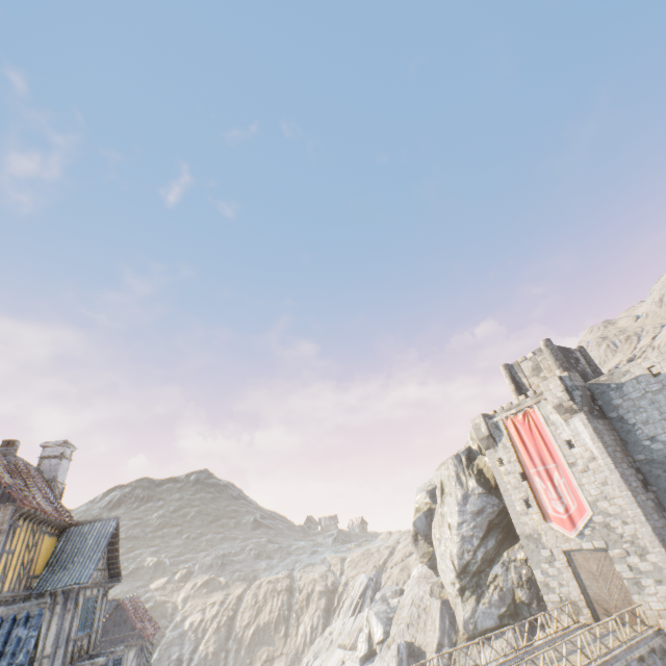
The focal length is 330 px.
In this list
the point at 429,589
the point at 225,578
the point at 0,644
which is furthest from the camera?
the point at 225,578

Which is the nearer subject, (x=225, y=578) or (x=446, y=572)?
(x=446, y=572)

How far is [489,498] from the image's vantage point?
98.8ft

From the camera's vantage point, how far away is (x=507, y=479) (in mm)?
27703

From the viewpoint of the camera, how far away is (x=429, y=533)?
3809cm

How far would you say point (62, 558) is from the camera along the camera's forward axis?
1662cm

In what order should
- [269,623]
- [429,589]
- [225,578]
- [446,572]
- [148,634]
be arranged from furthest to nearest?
[225,578], [269,623], [429,589], [446,572], [148,634]

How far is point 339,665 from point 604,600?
30964 mm

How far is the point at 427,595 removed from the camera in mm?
35281

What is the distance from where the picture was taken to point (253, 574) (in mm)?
70500

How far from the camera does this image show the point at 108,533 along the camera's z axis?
18.0 meters

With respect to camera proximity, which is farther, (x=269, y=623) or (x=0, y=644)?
(x=269, y=623)

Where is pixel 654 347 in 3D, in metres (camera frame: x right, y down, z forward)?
(52.69, 2.31, 54.66)

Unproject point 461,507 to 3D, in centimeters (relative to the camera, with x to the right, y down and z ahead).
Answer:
(1208, 1639, 3131)

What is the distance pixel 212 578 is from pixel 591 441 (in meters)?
76.3

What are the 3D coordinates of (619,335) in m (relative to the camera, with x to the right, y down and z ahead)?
(63.87, 0.58, 74.19)

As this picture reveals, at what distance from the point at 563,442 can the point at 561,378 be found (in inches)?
184

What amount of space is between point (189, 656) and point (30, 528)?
49.8m

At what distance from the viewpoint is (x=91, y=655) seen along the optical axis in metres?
16.6

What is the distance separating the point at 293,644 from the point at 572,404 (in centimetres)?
5174

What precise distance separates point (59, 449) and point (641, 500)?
3630 cm

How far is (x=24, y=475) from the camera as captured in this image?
53.6 feet
